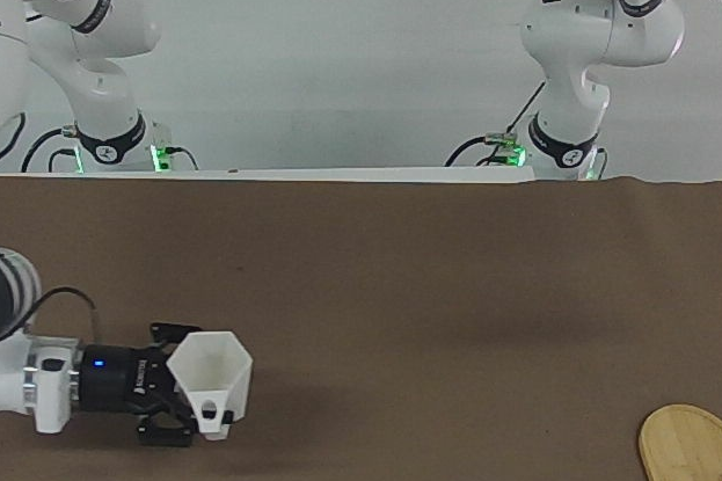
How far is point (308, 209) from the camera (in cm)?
120.6
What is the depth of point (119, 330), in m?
1.051
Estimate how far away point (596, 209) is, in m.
1.211
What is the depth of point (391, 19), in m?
1.677
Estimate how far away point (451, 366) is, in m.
1.030
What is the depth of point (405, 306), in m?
1.092
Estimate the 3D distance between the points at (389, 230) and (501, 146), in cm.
40.1
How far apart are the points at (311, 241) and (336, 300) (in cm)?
12.6
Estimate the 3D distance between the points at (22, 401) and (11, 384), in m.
0.022
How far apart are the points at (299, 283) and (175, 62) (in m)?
0.916
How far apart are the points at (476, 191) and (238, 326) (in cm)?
49.1
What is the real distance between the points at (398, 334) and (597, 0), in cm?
60.6
